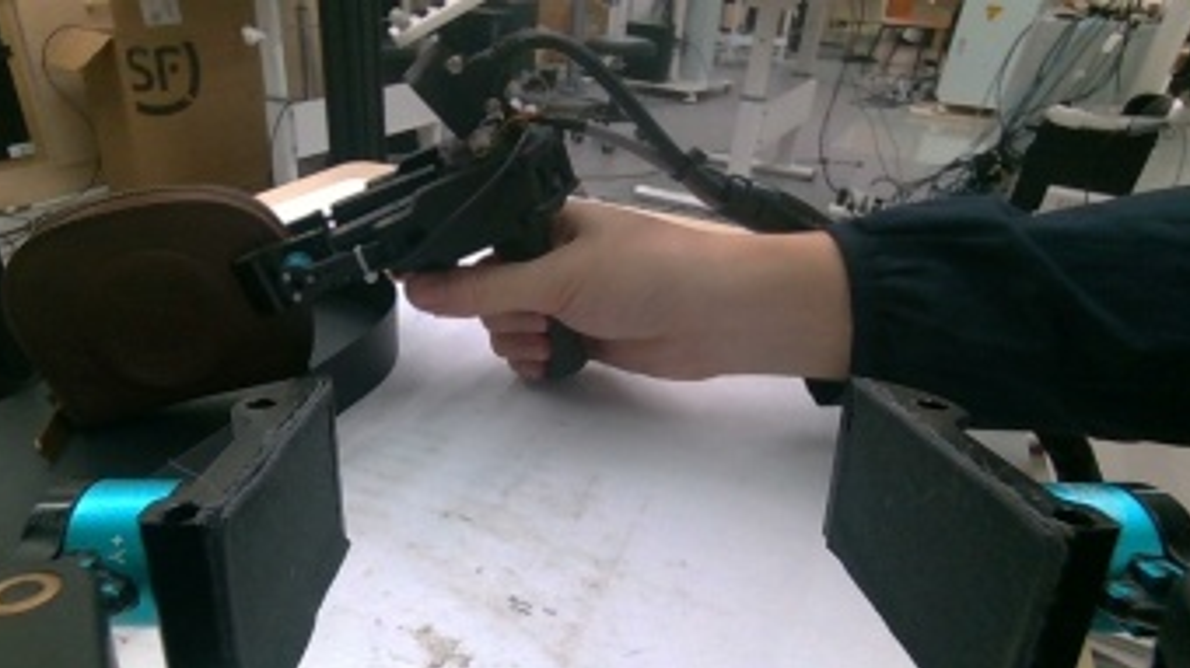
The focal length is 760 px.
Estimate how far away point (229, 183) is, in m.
2.530
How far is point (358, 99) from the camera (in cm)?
134.5
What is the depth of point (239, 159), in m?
2.514
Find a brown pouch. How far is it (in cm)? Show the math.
Pixel: (138, 327)
Opposite edges: (127, 194), (178, 401)
Size in pixels = √((178 − 127)² + (401 − 194)²) = 213 px
True size ≈ 8.4 cm
Depth = focal length × true size / size in pixels = 760 × 8.4 / 213 = 30.0 cm
